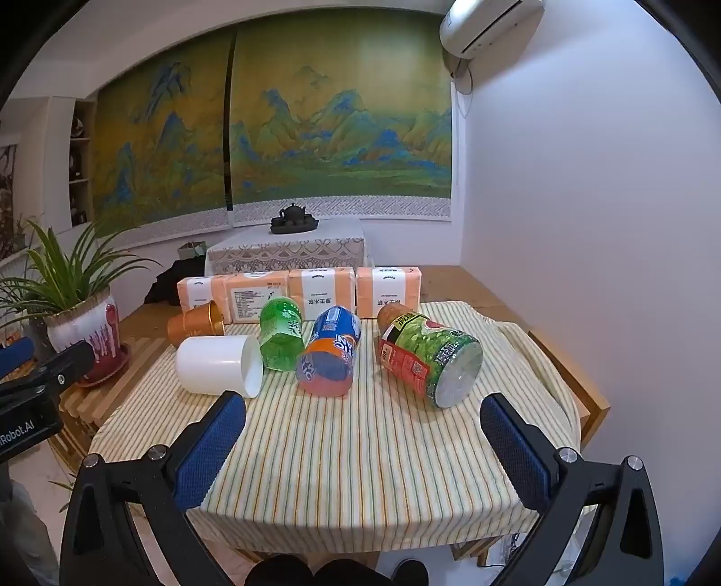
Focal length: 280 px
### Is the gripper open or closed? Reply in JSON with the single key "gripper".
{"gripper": "open"}

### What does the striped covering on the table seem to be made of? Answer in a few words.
Woven fabric

### Distance from the green-labelled bottle seen at 428,356 to the surface at 551,258, in cm? Number only.
96.0

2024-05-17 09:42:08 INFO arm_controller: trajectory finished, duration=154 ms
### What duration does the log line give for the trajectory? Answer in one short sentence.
The trajectory's duration was 154 ms.

### Tell me if the white wall seen at 586,226 is nearer to the camera than 40 centimeters.
No

### What depth would a depth sensor at the camera report for the green-labelled bottle seen at 428,356, in cm? Number only.
26.8

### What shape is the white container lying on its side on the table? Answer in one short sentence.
It is shaped like a cylinder.

